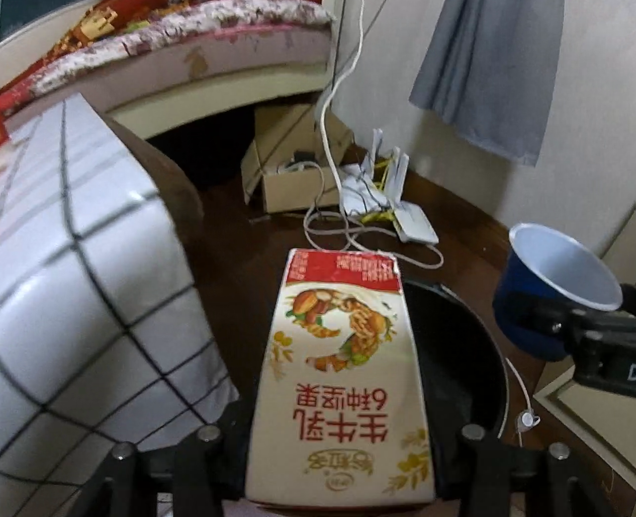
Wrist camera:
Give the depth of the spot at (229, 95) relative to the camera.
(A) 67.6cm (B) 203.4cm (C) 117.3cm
A
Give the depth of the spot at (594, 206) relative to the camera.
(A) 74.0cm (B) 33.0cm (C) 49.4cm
C
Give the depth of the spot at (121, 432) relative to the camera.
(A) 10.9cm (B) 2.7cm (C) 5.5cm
A
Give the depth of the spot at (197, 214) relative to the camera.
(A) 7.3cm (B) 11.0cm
B
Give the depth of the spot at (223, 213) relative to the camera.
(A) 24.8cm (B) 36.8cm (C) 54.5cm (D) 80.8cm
D
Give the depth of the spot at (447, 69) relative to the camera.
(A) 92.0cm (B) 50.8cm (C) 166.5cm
B
